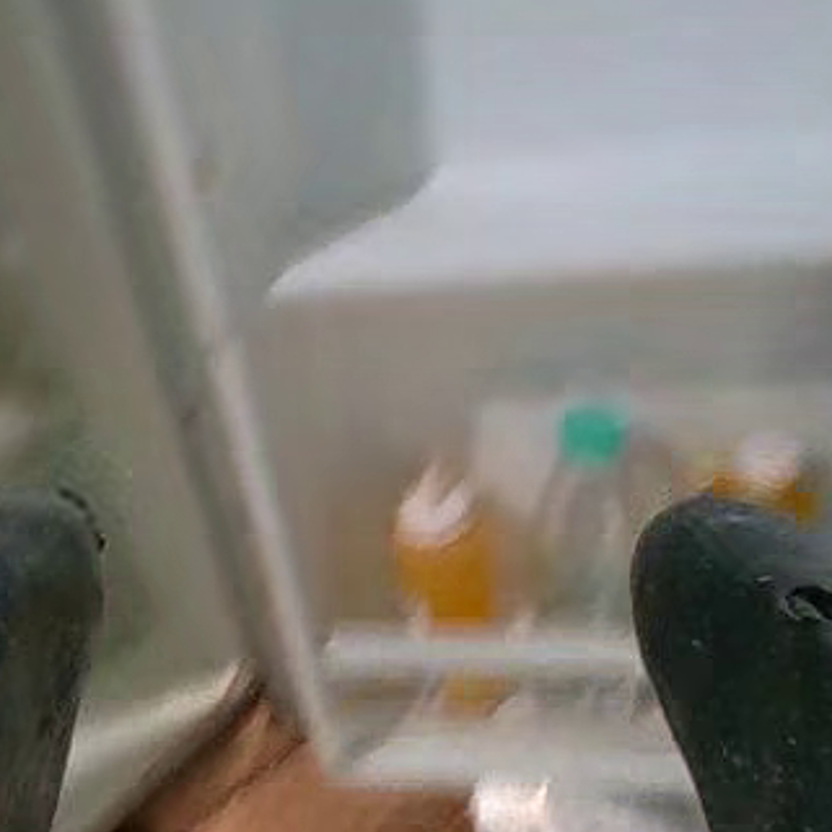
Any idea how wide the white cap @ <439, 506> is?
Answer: Around 3.6 cm across.
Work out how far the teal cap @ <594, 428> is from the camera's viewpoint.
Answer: It's about 50.0 cm away.
